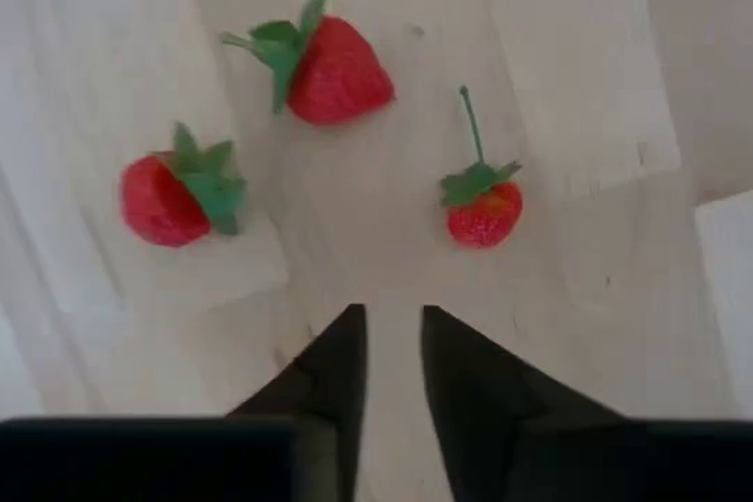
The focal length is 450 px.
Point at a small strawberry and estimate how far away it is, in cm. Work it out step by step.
Location: (333, 84)
Opposite edges: (273, 92), (356, 30)
Apparent size = sqrt((356 - 273)**2 + (92 - 30)**2) = 104 px
Real size ~ 3.0 cm
Distance = focal length * real size / apparent size = 450 * 3.0 / 104 = 13.0 cm
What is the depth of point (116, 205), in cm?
17.0
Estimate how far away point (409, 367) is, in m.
0.172
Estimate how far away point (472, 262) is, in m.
0.163
